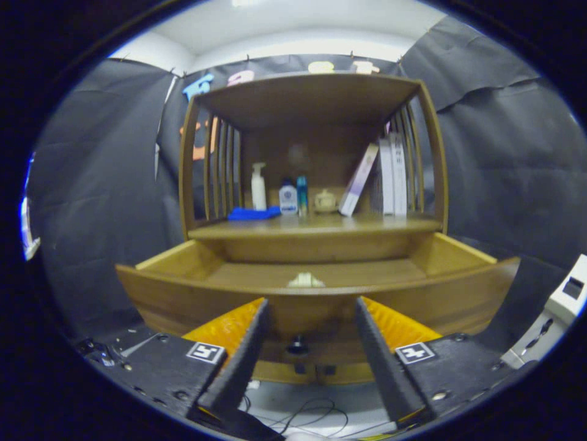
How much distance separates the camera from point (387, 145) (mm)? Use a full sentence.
Point (387, 145) has a depth from the camera of 464 mm.

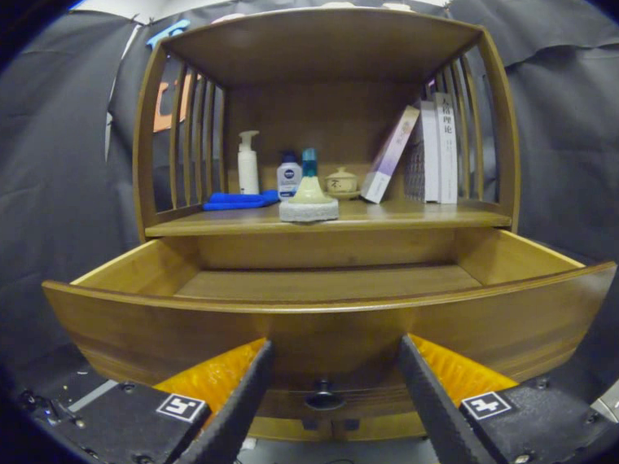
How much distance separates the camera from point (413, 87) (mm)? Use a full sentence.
Point (413, 87) has a depth from the camera of 545 mm.

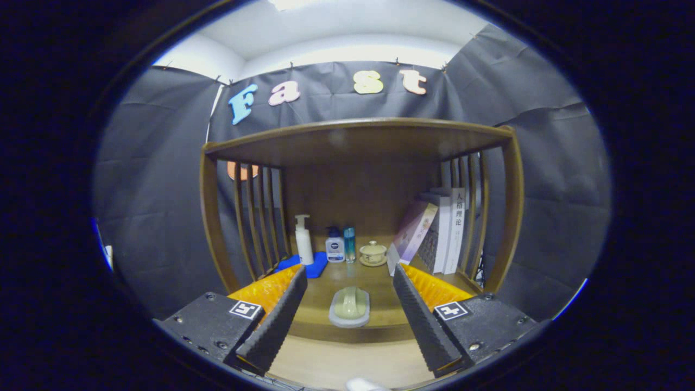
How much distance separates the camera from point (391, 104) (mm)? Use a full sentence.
Point (391, 104) has a depth from the camera of 858 mm.

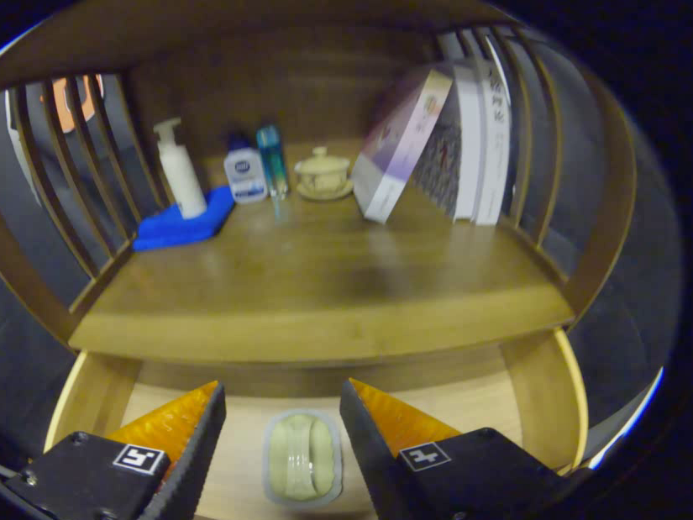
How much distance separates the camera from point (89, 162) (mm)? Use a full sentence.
Point (89, 162) has a depth from the camera of 202 mm.

